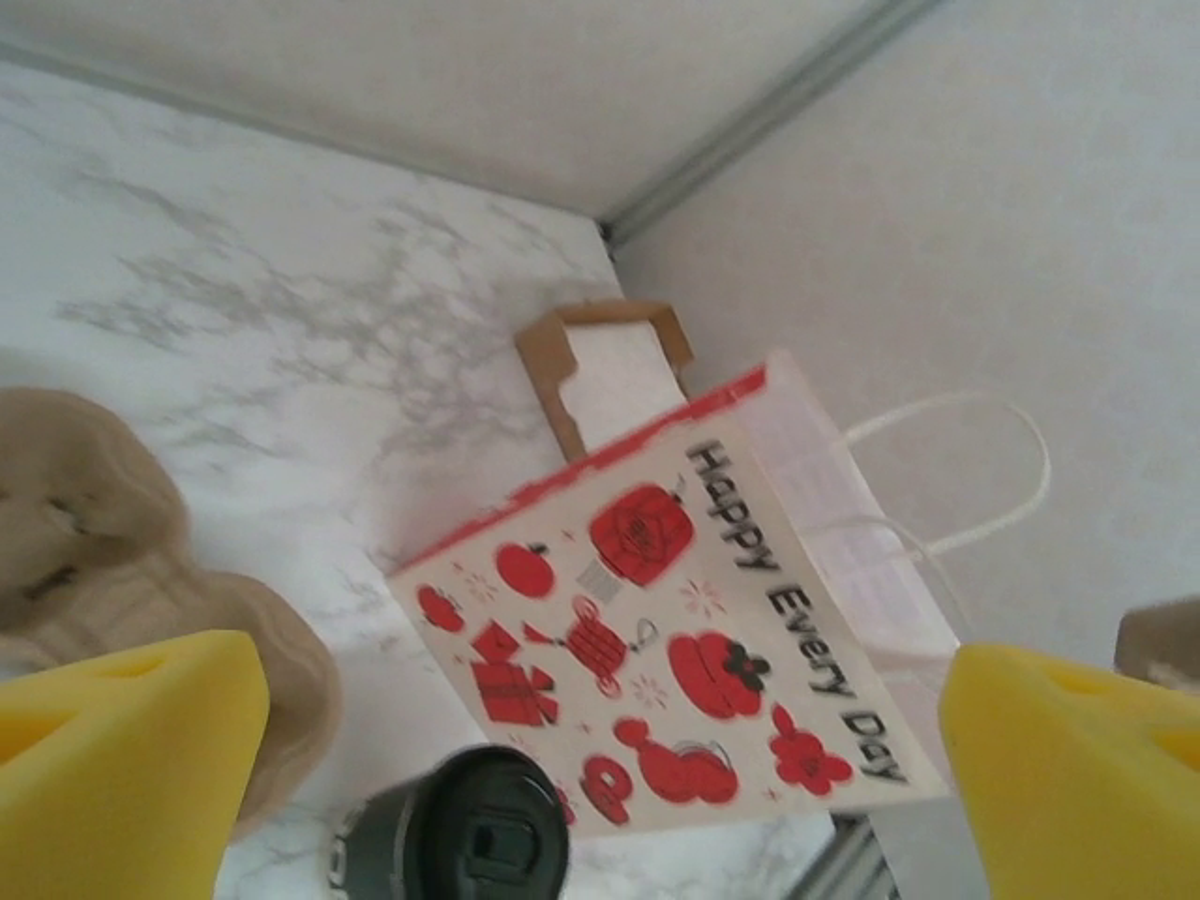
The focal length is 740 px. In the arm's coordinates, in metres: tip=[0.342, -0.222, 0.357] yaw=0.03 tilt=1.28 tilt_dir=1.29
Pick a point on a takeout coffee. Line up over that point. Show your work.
Takeout coffee: pixel (471, 850)
Going straight down, the gripper lands at: (3, 872)
Error right in the image ≈ 0.139 m
Error up in the image ≈ 0.011 m
Image right, in the arm's axes = (cos(yaw), sin(yaw)) = (cos(0.03), sin(0.03)) = (1.000, 0.030)
Image up, in the arm's axes = (-sin(yaw), cos(yaw)) = (-0.030, 1.000)
Move = error right × image right + error up × image up = 0.139 × (1.000, 0.030) + 0.011 × (-0.030, 1.000) = (0.139, 0.015) m
Goal = tip + move = (0.342, -0.222) + (0.139, 0.015) = (0.481, -0.207) m
Length of the move = √(0.139² + 0.015²) = 0.140 m
Already lined up (within 0.02 m)? 0.140 ≥ 0.02, so no
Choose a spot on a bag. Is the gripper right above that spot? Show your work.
Bag: pixel (647, 584)
Going straight down, the gripper lands at: (3, 872)
Error right in the image ≈ 0.183 m
Error up in the image ≈ 0.128 m
Image right, in the arm's axes = (cos(yaw), sin(yaw)) = (cos(0.03), sin(0.03)) = (1.000, 0.030)
Image up, in the arm's axes = (-sin(yaw), cos(yaw)) = (-0.030, 1.000)
Move = error right × image right + error up × image up = 0.183 × (1.000, 0.030) + 0.128 × (-0.030, 1.000) = (0.179, 0.133) m
Goal = tip + move = (0.342, -0.222) + (0.179, 0.133) = (0.521, -0.089) m
Length of the move = √(0.179² + 0.133²) = 0.223 m
Lined up (within 0.02 m)? 0.223 ≥ 0.02, so no
